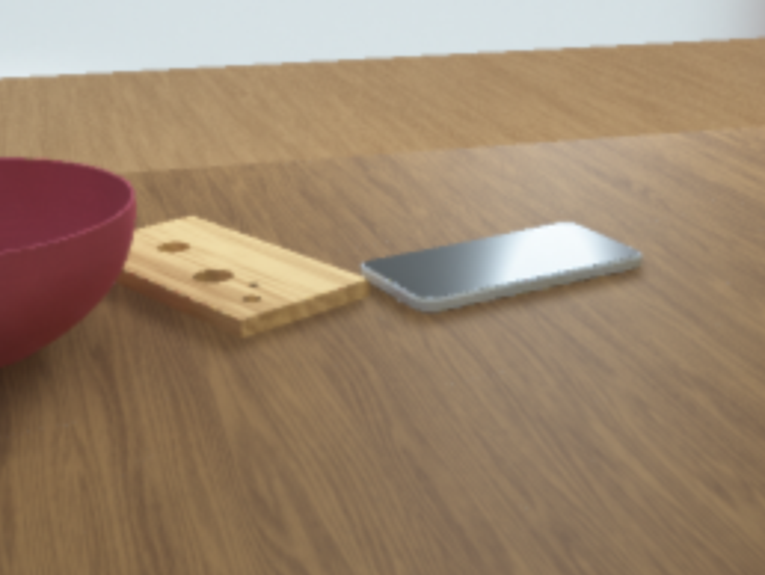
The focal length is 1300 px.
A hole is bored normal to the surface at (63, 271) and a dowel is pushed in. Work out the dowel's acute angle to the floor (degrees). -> 10°
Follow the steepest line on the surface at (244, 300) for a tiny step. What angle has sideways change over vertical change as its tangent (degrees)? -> 89°
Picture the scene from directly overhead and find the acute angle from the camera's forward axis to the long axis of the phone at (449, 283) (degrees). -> 60°
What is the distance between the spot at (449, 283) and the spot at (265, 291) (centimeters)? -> 9.8 centimetres
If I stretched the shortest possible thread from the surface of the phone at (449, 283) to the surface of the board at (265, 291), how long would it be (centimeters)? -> 0.9 centimetres
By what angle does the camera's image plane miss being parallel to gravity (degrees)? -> 20°
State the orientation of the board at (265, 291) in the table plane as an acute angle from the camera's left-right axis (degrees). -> 46°
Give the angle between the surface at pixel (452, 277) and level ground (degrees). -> 0°
